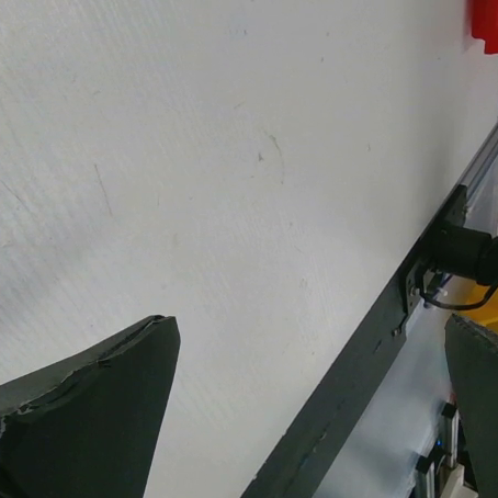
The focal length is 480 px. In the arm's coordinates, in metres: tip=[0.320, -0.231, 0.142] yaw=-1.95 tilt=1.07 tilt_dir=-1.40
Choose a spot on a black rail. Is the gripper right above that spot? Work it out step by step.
Black rail: at (359, 373)
Going straight down, the gripper lands at: (84, 251)
Offset right in the picture ≈ 0.281 m
Offset up in the picture ≈ -0.232 m
Picture right, in the arm's axes = (cos(yaw), sin(yaw)) = (cos(-1.95), sin(-1.95)) = (-0.370, -0.929)
Picture up, in the arm's axes = (-sin(yaw), cos(yaw)) = (0.929, -0.370)
Move = offset right * picture right + offset up * picture up = 0.281 * (-0.370, -0.929) + (-0.232) * (0.929, -0.370) = (-0.319, -0.175) m
Goal = tip + move = (0.320, -0.231) + (-0.319, -0.175) = (0.001, -0.406) m
Length of the move = sqrt((-0.319)^2 + (-0.175)^2) = 0.364 m
Lined up (within 0.02 m)? 0.364 >= 0.02, so no
